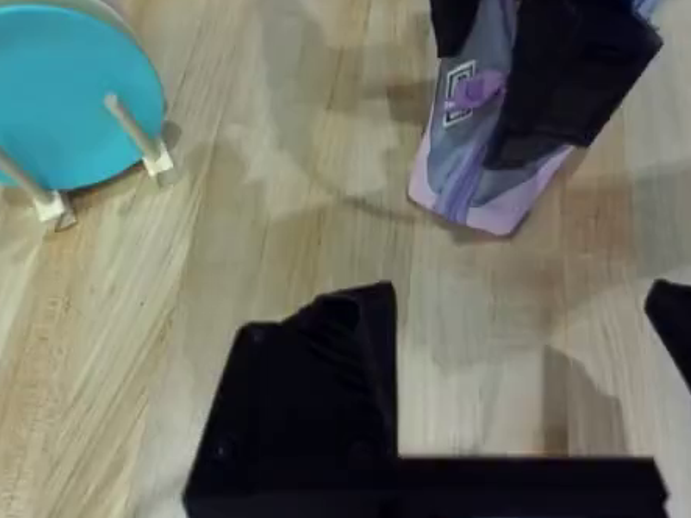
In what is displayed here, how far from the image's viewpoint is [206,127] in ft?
1.286

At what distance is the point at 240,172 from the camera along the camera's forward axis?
14.81 inches

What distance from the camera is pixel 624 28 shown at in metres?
0.199

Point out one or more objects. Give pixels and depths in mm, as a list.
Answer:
- bag (484, 181): 307 mm

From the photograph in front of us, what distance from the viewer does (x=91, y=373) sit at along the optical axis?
33.2 cm

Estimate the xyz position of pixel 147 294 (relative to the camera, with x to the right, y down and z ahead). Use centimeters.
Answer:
(-11.6, 2.1, 34.8)

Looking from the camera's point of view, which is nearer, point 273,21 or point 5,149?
point 5,149

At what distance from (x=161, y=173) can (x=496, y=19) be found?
21.9 centimetres

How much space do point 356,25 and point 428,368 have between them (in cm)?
25.7

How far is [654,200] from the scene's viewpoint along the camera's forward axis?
347 mm

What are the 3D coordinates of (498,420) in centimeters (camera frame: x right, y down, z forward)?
(8.3, 8.8, 30.3)

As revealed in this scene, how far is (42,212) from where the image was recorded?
0.355 m

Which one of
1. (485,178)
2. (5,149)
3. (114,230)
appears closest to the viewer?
(485,178)

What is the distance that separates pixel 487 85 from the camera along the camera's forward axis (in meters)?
0.284

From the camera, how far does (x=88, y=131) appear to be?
1.124 ft

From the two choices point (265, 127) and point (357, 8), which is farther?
point (357, 8)

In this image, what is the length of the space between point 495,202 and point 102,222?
242 mm

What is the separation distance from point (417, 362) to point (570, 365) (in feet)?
0.283
